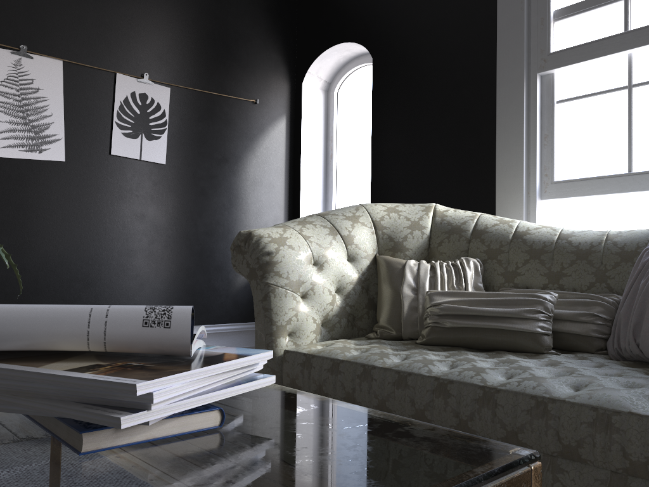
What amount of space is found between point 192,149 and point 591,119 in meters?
2.74

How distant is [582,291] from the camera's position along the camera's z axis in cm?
238

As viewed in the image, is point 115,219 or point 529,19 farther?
point 115,219

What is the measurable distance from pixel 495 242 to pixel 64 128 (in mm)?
2781

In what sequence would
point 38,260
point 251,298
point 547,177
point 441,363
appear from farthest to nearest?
point 251,298
point 38,260
point 547,177
point 441,363

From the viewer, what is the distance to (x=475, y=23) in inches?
144

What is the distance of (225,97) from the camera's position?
4.48m

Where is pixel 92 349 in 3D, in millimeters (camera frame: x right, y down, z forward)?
(-255, 103, 616)

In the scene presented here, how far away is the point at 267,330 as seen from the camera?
2.43 meters

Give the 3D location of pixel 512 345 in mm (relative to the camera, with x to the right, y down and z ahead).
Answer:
(716, 345, 2142)

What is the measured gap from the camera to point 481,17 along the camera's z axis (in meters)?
3.61

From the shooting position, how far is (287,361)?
7.71 feet

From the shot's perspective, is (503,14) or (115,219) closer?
(503,14)

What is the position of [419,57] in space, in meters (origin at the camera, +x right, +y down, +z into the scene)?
(0.67, -1.39, 3.97)

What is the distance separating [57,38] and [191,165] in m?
1.19

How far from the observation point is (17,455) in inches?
21.4

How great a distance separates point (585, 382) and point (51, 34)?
3646 millimetres

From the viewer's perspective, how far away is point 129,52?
394cm

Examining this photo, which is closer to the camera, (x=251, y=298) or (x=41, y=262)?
(x=41, y=262)

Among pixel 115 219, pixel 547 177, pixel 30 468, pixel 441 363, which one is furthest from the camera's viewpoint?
pixel 115 219

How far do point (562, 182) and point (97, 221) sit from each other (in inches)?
115

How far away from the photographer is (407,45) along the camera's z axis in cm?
405

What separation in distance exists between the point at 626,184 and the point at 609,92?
0.51m
